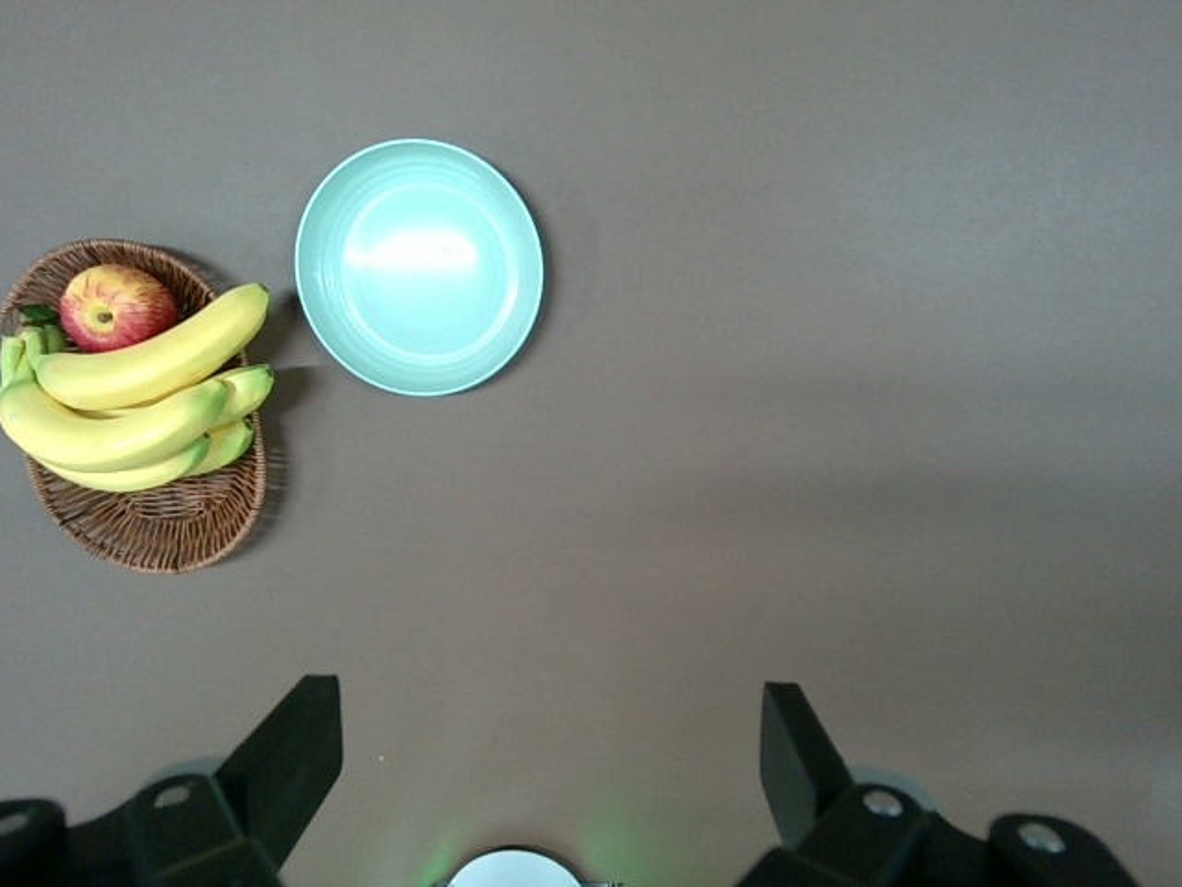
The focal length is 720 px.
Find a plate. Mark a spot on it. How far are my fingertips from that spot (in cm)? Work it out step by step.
Where the fingertips would meet: at (551, 722), depth ≈ 16.4 cm
Plate: at (416, 239), depth ≈ 57.8 cm
Forward = object depth − fingertip depth = 57.8 − 16.4 = 41.4 cm
Right of the fingertips ≈ -13.6 cm
Down from the fingertips ≈ -23.4 cm
Distance = √(forward² + right² + down²) = √(41.4² + (-13.6)² + (-23.4)²) = 49.5 cm
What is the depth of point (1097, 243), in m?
0.57
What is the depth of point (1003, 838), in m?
0.10
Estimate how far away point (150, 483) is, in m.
0.55
